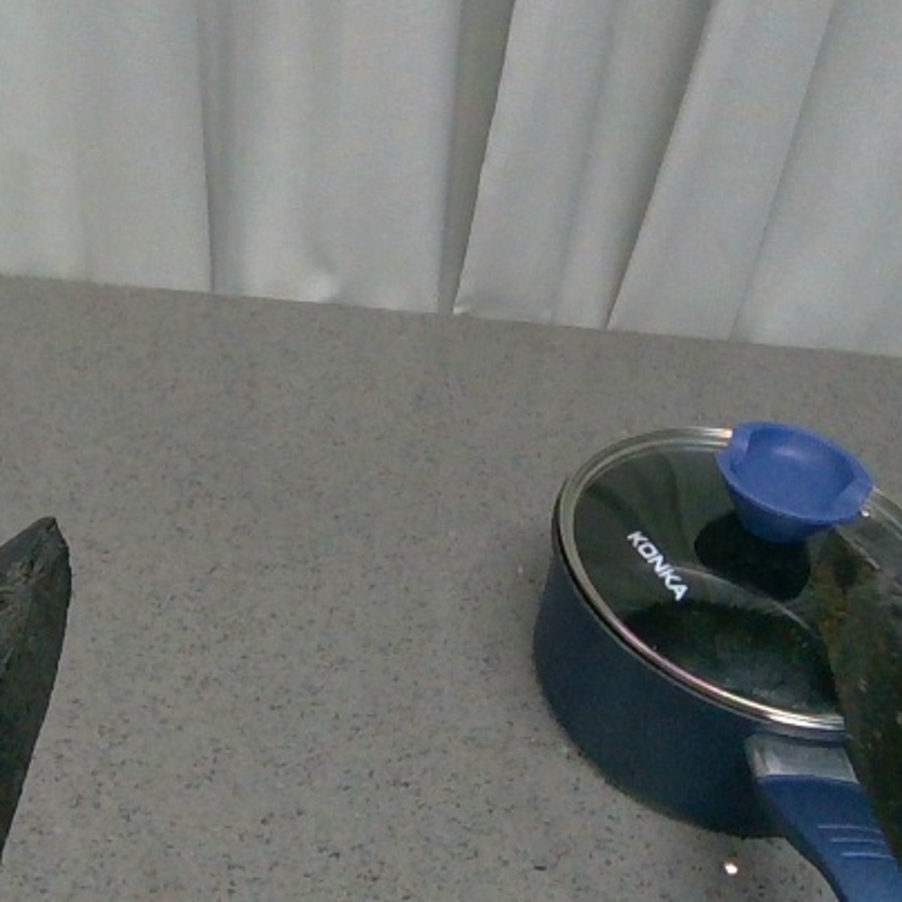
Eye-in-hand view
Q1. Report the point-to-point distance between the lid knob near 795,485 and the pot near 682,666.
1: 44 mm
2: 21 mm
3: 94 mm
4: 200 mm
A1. 3

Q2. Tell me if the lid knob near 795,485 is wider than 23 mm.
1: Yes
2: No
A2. 1

